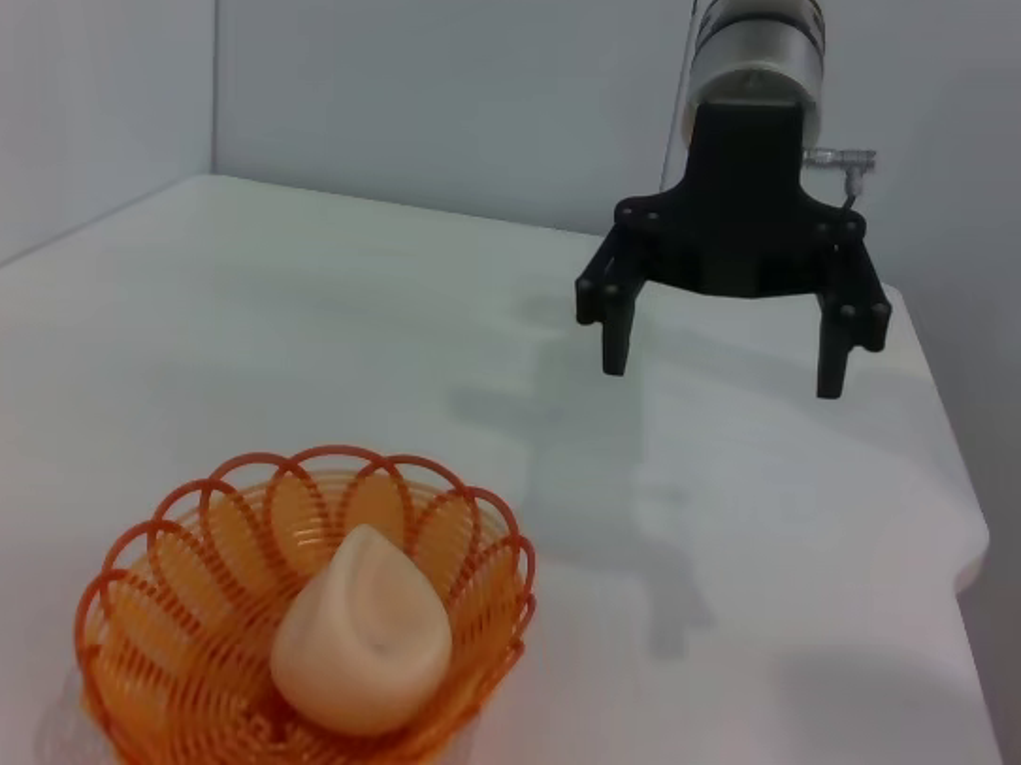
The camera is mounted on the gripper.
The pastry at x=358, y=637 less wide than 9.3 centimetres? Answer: Yes.
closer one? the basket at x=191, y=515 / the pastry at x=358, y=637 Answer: The pastry.
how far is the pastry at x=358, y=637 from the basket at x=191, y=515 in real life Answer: 10 centimetres.
